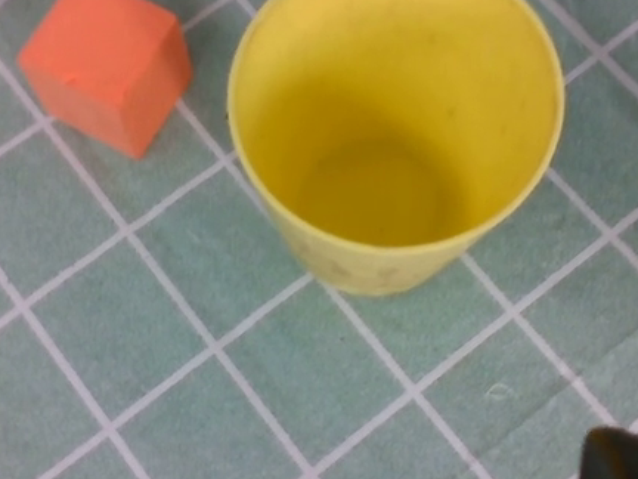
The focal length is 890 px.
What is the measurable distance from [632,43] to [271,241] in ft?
0.470

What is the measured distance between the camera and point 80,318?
0.943 feet

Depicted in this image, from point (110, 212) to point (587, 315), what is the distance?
15.7 centimetres

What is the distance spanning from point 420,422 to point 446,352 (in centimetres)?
2.4

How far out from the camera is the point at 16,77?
0.312 meters

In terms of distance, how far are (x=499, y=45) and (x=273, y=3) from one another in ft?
0.197

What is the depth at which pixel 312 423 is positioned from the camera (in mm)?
278

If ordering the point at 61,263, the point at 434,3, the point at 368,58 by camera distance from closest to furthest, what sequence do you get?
1. the point at 434,3
2. the point at 368,58
3. the point at 61,263

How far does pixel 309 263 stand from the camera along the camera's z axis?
0.870 ft

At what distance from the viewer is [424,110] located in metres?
0.280

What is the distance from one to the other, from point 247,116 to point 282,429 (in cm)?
10.5

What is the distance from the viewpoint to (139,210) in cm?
29.9

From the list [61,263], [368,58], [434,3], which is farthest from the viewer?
[61,263]

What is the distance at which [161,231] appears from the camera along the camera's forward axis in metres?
0.296

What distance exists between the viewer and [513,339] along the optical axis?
11.01 inches

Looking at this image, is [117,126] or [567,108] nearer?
[117,126]

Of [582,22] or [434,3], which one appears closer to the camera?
[434,3]

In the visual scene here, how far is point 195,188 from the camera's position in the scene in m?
0.301

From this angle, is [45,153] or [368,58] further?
[45,153]

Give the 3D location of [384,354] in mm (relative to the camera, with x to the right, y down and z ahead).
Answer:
(21, 36, 284)

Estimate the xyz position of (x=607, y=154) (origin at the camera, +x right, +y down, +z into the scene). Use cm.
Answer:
(9.5, -2.8, 30.2)

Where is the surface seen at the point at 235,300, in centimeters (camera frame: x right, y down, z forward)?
(-2.7, 2.0, 29.0)
